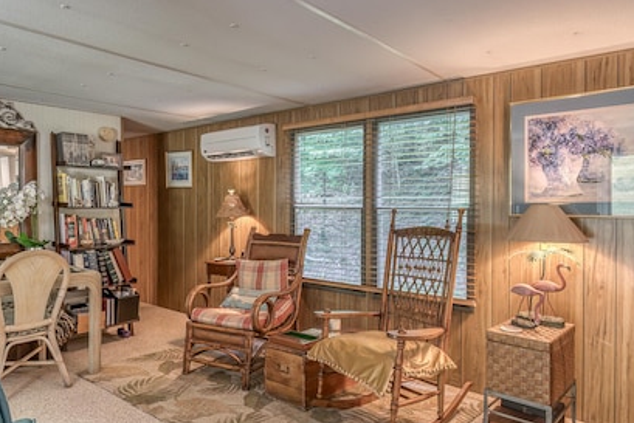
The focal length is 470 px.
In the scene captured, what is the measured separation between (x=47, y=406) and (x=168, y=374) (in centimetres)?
89

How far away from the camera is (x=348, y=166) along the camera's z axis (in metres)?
4.21

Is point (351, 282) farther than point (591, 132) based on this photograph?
Yes

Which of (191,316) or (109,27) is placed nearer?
(109,27)

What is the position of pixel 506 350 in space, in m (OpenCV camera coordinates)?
(1.05, 0.78, 2.68)

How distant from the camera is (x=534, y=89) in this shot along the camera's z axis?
3239 mm

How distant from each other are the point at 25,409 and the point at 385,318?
2.49m

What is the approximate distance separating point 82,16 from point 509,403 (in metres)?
3.18

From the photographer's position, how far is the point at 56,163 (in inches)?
176

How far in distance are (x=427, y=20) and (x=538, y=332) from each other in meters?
1.83

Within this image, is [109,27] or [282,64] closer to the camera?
[109,27]

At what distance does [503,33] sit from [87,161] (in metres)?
3.94

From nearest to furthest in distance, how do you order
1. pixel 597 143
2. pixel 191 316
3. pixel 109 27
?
pixel 109 27 → pixel 597 143 → pixel 191 316

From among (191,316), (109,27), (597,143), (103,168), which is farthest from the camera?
(103,168)

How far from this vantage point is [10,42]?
2698 millimetres

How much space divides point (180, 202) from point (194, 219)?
1.15 feet

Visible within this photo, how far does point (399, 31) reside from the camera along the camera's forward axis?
2.61 m

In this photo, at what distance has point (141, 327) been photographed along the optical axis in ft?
16.5

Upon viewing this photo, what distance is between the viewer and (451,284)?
308 cm

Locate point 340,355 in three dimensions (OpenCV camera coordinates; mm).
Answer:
(133, 862, 2794)

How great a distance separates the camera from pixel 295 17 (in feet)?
7.87

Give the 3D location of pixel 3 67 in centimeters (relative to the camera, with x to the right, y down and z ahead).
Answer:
(-221, -102, 319)

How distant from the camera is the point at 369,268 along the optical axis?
4062mm
